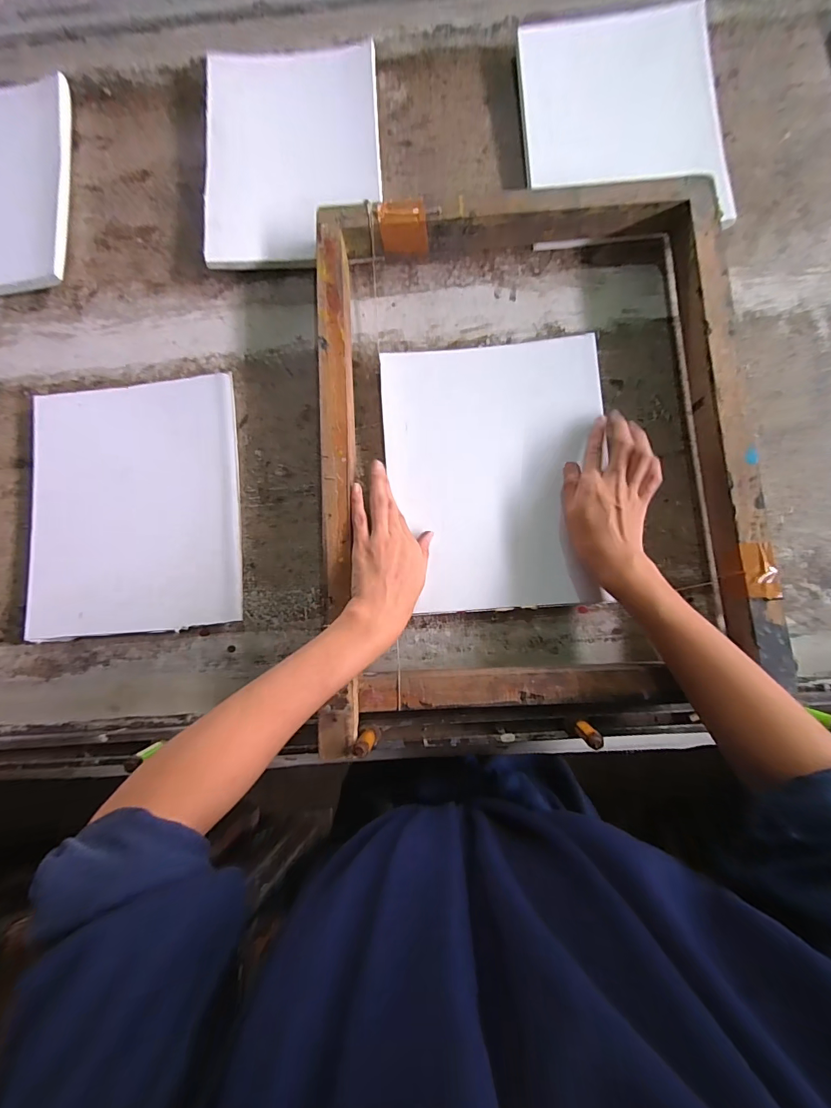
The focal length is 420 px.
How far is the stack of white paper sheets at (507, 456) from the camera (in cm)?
42.3
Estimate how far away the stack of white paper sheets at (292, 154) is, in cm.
48.8
